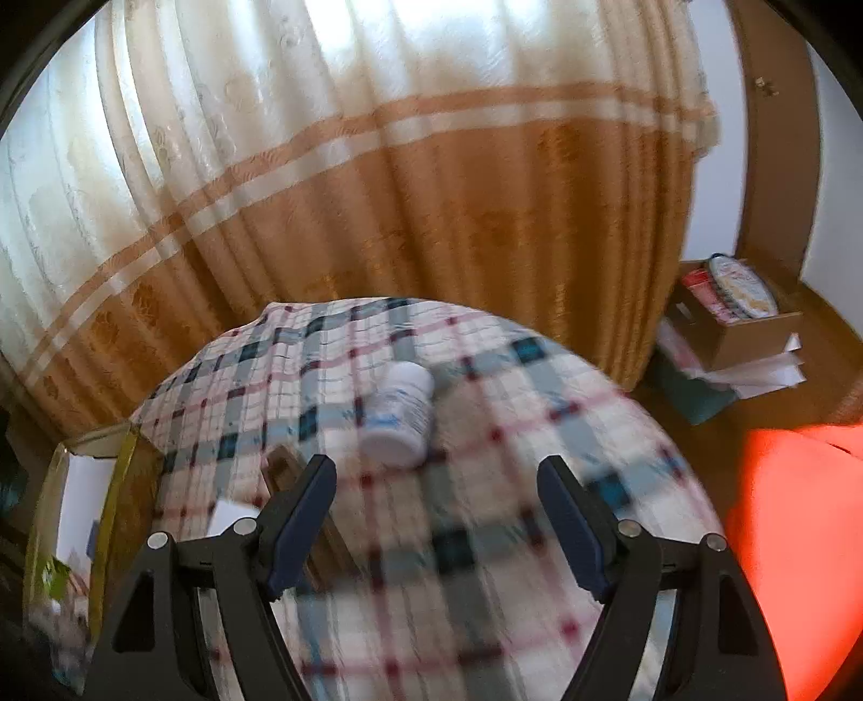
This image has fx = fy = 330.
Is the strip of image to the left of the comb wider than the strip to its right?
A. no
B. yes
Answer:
A. no
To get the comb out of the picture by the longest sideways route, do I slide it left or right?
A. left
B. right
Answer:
B. right
